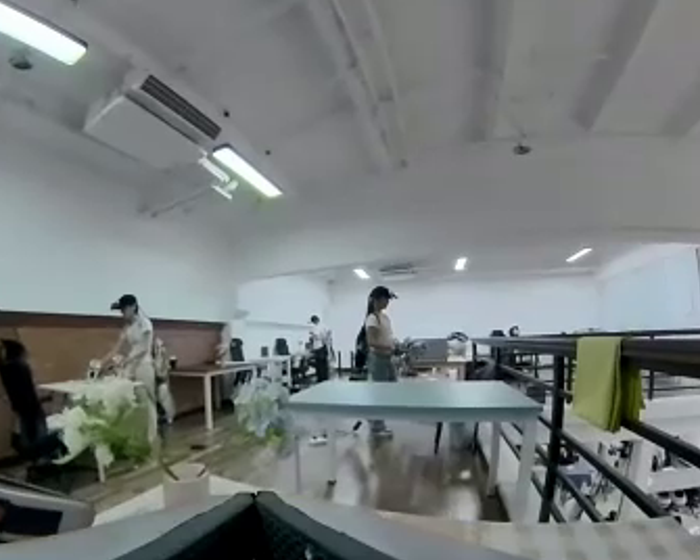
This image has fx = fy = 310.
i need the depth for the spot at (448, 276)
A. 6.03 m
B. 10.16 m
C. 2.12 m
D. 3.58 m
A
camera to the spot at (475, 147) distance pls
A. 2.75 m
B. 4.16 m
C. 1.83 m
B
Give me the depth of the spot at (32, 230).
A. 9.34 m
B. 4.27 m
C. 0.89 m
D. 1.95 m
D
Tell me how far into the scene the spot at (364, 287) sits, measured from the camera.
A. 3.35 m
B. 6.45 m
B
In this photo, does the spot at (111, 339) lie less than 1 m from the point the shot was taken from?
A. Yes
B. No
B
